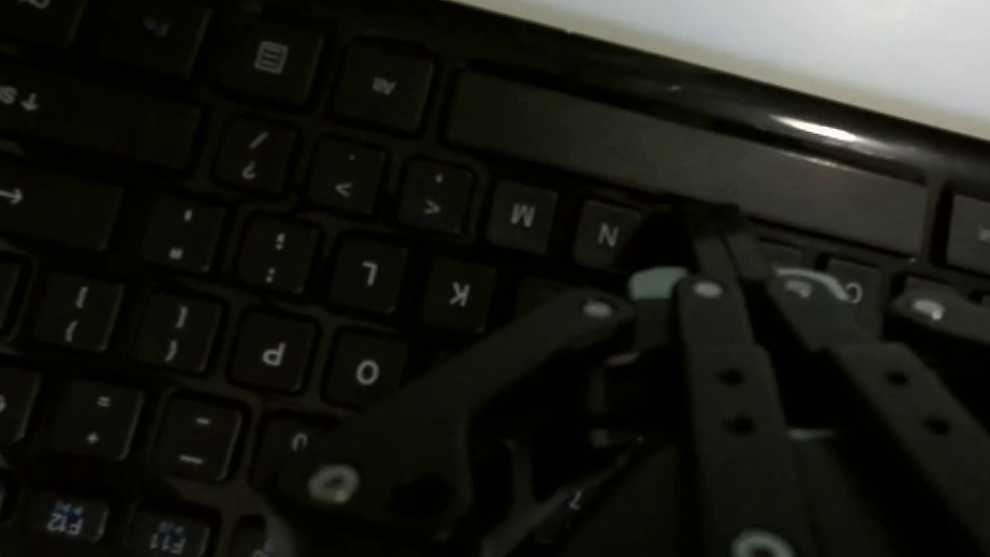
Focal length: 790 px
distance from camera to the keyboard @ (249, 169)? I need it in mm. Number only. 161
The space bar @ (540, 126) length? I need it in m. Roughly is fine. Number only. 0.11
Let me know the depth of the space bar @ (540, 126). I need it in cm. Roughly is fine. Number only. 17
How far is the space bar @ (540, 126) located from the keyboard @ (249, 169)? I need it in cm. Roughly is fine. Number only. 6
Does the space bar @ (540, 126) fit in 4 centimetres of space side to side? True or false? true
